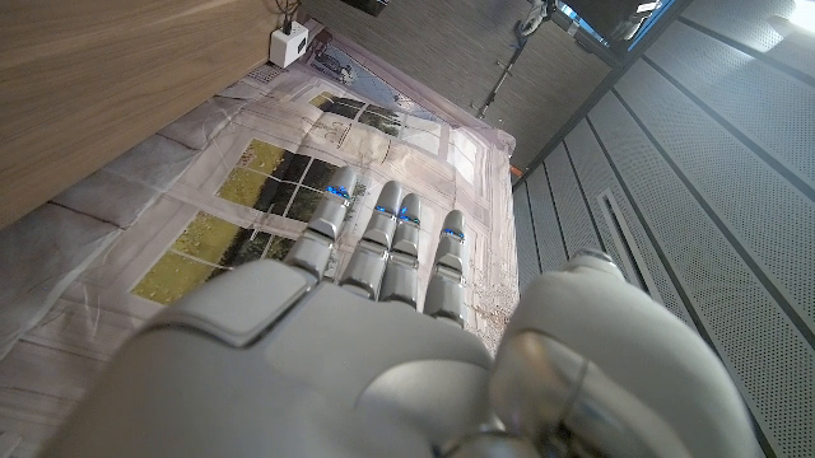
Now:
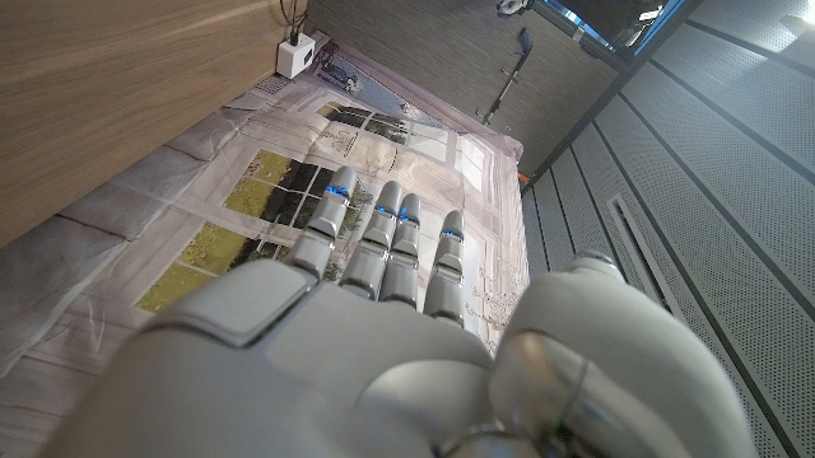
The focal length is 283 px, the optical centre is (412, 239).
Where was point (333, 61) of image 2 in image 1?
[326, 51]
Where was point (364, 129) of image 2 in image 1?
[358, 120]
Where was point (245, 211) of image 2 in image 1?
[238, 201]
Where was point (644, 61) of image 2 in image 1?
[637, 57]
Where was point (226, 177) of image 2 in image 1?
[219, 166]
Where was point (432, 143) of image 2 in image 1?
[425, 135]
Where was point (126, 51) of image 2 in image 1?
[117, 38]
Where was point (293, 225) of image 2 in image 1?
[286, 215]
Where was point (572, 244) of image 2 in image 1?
[562, 238]
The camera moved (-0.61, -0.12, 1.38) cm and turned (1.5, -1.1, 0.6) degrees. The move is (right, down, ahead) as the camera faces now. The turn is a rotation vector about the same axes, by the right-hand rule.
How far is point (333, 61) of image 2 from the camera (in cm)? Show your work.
In image 1: (326, 51)
Lens distortion: small, but non-square pixels can throw off triangulation
Depth ≈ 97.7 cm
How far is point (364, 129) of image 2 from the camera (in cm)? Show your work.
In image 1: (358, 120)
Lens distortion: small, but non-square pixels can throw off triangulation
Depth ≈ 75.2 cm
